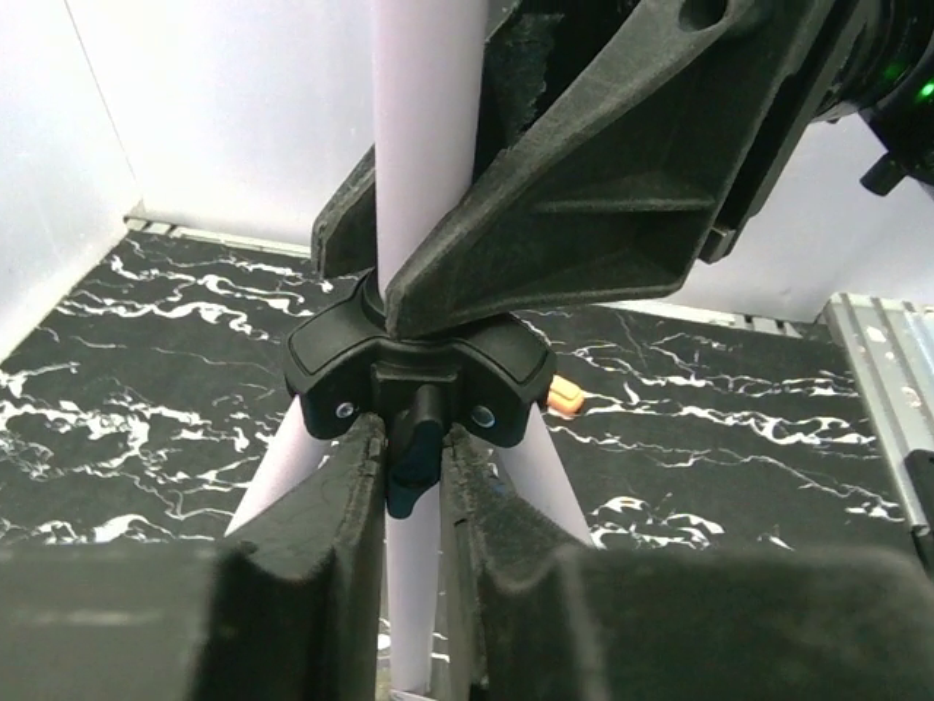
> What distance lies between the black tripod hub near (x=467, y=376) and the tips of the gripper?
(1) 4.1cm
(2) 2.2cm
(2)
